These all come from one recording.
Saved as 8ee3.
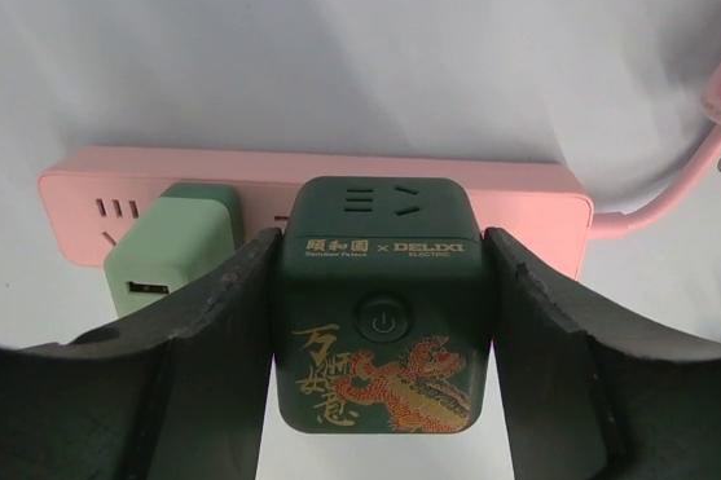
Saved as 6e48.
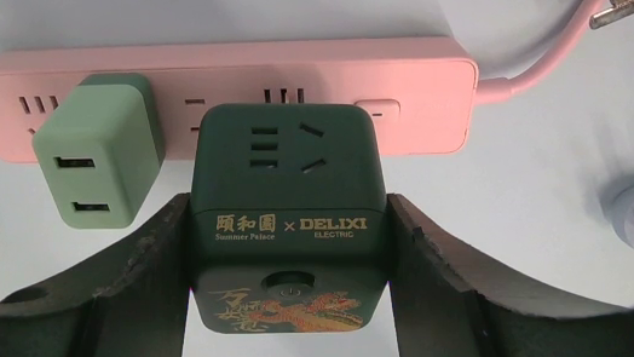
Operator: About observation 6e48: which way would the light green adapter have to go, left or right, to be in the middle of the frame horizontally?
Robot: right
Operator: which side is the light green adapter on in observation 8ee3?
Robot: left
